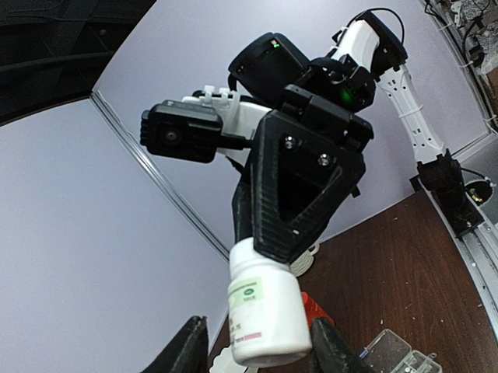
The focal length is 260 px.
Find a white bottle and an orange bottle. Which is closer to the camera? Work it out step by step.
White bottle: at (268, 324), depth ≈ 8.0 cm
Orange bottle: at (313, 310), depth ≈ 45.8 cm
Depths: 8.0 < 45.8
Answer: white bottle
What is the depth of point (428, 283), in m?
0.400
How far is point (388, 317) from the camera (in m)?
0.406
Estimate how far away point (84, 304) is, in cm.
52.8
